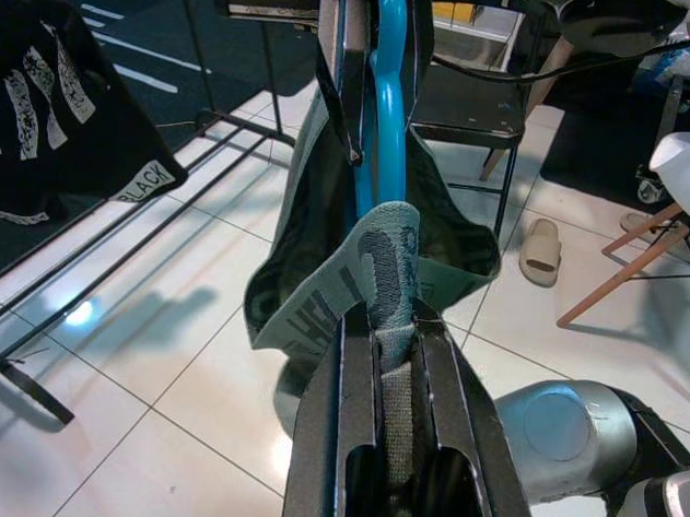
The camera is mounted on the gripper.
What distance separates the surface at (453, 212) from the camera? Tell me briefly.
Somewhere near 6.1 inches.
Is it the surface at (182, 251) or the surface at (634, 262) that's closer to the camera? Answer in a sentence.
The surface at (634, 262) is closest.
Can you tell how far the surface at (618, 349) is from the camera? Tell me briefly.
Roughly 44.0 inches.
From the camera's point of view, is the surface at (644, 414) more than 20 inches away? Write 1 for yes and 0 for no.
0
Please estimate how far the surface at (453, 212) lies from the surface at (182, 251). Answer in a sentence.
It's about 48.0 inches.
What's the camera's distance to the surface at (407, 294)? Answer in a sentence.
The camera is 3.6 inches from the surface at (407, 294).
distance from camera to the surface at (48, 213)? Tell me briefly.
Around 35.1 inches.
